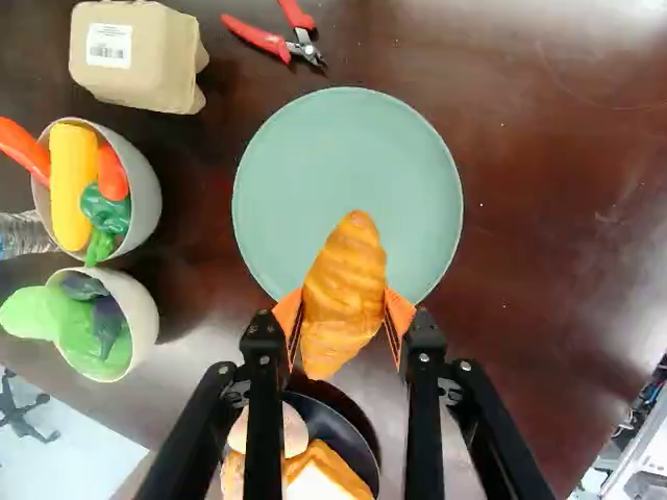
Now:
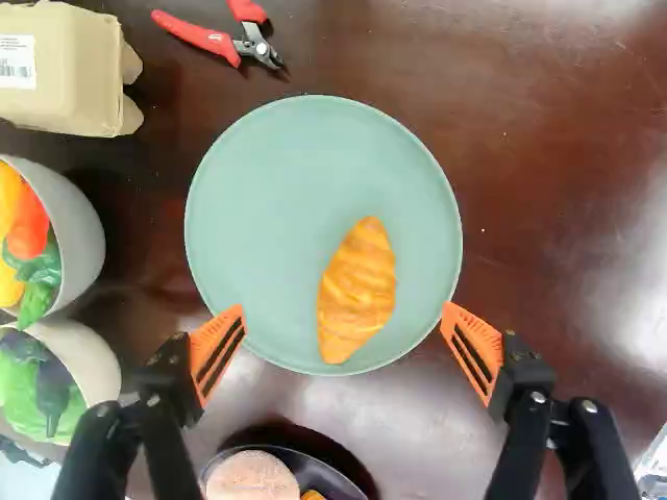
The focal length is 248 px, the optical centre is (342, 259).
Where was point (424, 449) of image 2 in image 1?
hidden
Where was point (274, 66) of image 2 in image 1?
[317, 64]
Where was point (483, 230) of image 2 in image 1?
[481, 205]
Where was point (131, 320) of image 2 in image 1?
[174, 275]
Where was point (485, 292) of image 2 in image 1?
[481, 258]
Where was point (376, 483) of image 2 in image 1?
[378, 435]
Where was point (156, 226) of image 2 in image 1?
[206, 193]
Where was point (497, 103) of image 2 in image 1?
[496, 100]
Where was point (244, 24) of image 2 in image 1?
[296, 29]
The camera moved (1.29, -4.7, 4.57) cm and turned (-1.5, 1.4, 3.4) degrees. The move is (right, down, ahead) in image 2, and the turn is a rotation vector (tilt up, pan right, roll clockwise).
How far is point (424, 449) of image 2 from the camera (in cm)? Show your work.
In image 1: hidden, so can't triangulate
Estimated depth ≈ 27.8 cm
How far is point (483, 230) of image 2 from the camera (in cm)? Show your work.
In image 1: (481, 205)
Lens distortion: small
With the camera's turn undone = (481, 205) rotated by (1.5, -1.4, -3.4) degrees = (470, 191)
Shift in y = 191 - 230 = -39 px
Pixels from centre = 191 - 259 = -68 px
Depth = (focal length · move down - pixels from centre · move ahead) / shift = (248 · (-4.7) - (-68) · 4.57) / (-39) = (-1165.6 - (-310.76)) / (-39) = -854.84 / (-39) = 21.9 cm
